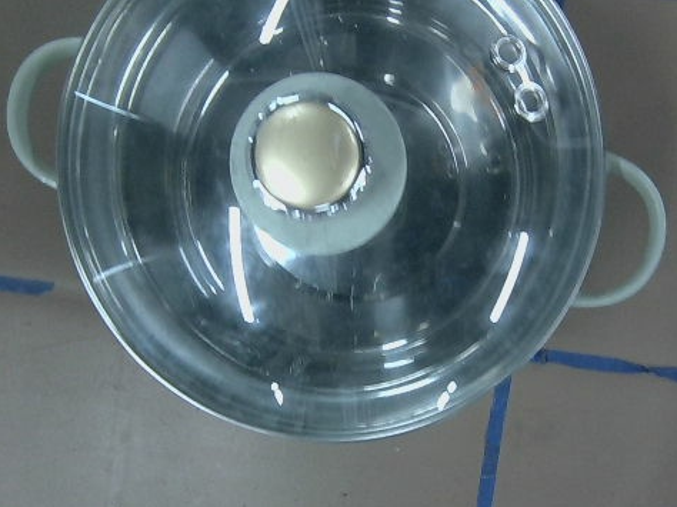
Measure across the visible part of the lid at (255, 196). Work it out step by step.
Real size ~ 24.2 cm
Opposite edges: (60, 196), (602, 196)
Apparent size = 602 - 60 = 542 px
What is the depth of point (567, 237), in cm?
30.5
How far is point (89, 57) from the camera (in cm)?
29.1
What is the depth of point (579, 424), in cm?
43.8
